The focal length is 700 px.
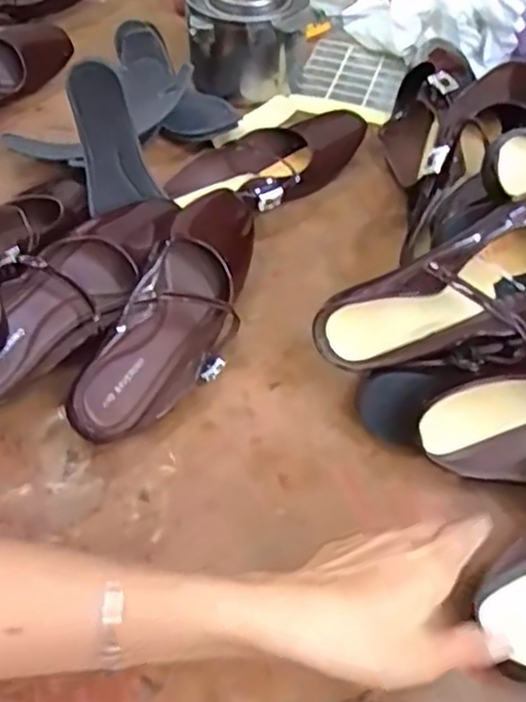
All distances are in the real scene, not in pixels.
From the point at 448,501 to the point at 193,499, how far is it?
0.172 m

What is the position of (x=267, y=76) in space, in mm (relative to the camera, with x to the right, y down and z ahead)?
(4, -321, 776)

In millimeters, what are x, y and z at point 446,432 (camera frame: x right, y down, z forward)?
(118, 48, 486)

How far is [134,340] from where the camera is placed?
0.539m

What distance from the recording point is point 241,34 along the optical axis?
27.94 inches

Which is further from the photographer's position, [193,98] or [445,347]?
[193,98]

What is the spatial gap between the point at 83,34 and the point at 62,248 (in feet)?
1.691

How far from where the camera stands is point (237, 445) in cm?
52.5

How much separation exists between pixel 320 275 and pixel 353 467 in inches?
7.00

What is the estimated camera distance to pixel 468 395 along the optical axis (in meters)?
0.468

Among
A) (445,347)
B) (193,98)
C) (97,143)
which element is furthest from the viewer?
(193,98)

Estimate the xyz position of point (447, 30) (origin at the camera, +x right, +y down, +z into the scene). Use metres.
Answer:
(0.208, -0.369, 0.773)

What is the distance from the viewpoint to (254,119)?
750mm

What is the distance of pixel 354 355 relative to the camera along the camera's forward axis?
52.2 cm

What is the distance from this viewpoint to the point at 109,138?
1.941ft

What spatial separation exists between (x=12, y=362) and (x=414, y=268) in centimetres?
31.1

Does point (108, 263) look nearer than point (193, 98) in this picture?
Yes

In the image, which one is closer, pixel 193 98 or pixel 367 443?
pixel 367 443

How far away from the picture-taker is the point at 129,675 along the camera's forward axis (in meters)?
0.430

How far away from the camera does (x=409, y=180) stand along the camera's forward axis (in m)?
0.649

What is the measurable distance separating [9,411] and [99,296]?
0.124 metres

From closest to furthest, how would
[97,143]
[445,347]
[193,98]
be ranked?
[445,347], [97,143], [193,98]

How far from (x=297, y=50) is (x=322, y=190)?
0.280m
